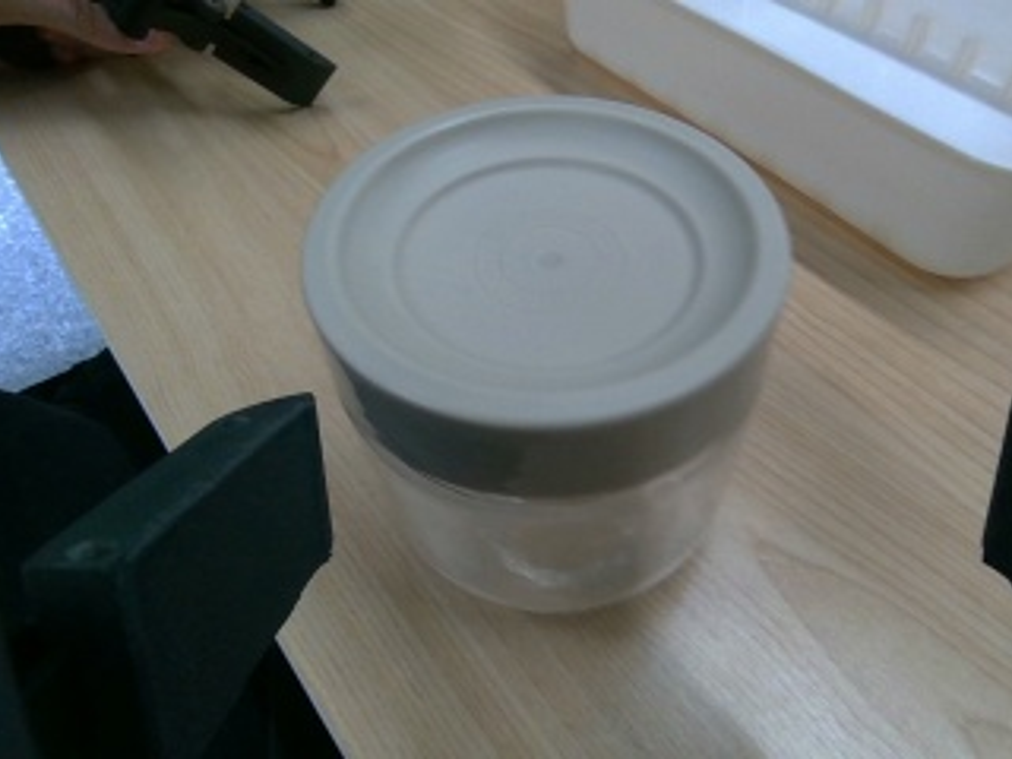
- Not the length, the width: how wide is the lid at 551,241? A rough figure will do. Reply in plain English.
- Approximately 7 cm.
- The lid at 551,241 is how far from the camera? A rough figure will do. Reply in plain English.
- 12 cm, roughly.
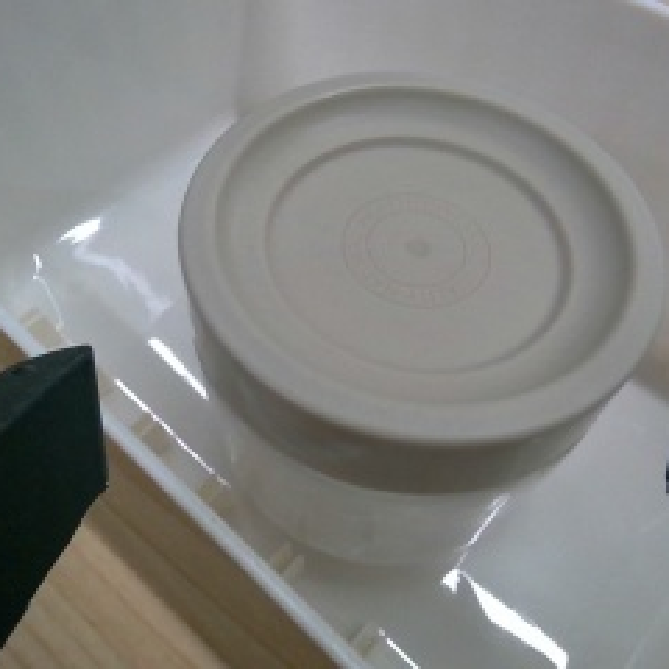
- Not the length, the width: how wide is the round cream plastic lid at 419,243? A rough figure will do. Reply in plain English.
- Approximately 7 cm.
- The round cream plastic lid at 419,243 is how far from the camera? A rough figure will do. Reply in plain English.
- 10 cm, roughly.
